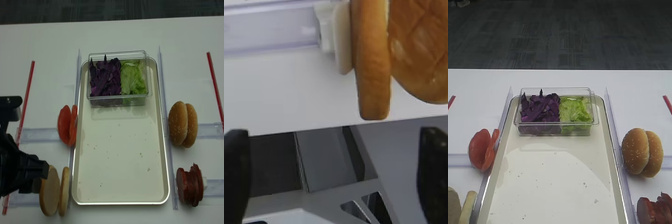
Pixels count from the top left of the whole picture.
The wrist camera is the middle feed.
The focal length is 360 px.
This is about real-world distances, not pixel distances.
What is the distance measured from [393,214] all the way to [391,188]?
4.5cm

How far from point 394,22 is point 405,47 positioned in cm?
1.7

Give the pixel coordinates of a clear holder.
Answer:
(235, 31)

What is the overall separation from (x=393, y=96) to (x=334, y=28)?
98 mm

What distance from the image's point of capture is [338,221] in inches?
12.63

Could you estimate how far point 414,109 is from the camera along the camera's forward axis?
280 mm

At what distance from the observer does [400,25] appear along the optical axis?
0.212m

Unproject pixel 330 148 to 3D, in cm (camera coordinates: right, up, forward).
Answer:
(-1.1, -7.2, 75.0)

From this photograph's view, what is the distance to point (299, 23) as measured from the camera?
241 millimetres

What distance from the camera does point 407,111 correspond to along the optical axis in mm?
280

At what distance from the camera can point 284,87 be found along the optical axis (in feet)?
0.856

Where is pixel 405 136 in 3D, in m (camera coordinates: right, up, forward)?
(0.108, -0.038, 0.579)

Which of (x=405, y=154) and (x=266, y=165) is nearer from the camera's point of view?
(x=405, y=154)

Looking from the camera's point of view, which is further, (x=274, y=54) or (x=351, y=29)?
(x=274, y=54)

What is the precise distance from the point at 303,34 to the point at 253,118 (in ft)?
0.240

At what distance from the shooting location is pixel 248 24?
23.8 cm

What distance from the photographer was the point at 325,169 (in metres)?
0.726

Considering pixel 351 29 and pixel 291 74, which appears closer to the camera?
pixel 351 29
